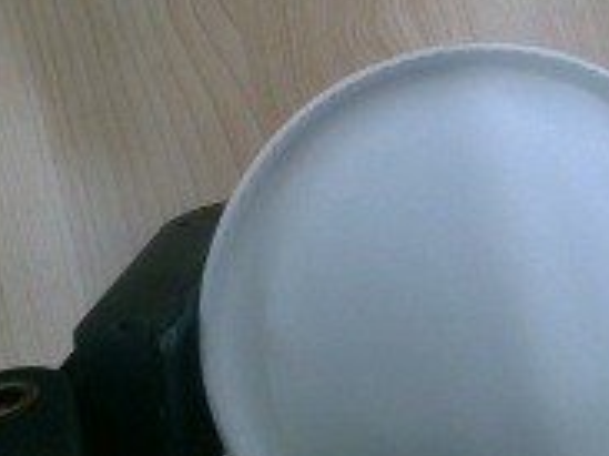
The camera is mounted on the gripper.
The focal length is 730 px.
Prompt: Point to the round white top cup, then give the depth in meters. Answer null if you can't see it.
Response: (487, 314), 0.073 meters

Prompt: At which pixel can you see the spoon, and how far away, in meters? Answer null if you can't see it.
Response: null

